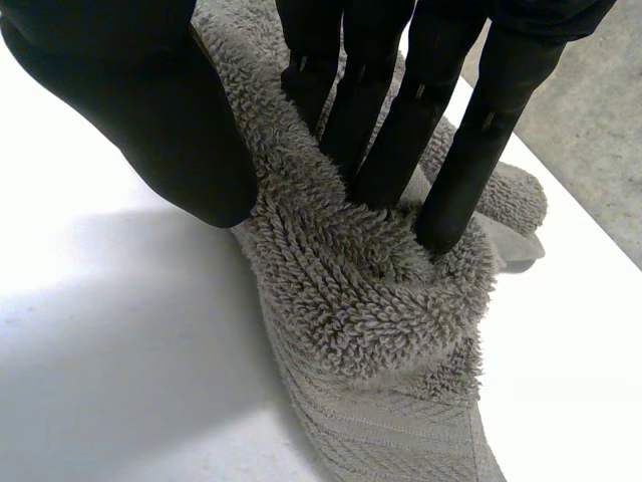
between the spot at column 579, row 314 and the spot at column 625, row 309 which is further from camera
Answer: spot at column 625, row 309
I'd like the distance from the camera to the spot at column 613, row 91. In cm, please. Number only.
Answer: 51
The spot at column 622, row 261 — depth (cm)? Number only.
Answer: 48
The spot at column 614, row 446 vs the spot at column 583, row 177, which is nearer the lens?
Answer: spot at column 614, row 446
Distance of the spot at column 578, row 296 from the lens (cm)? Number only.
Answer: 31
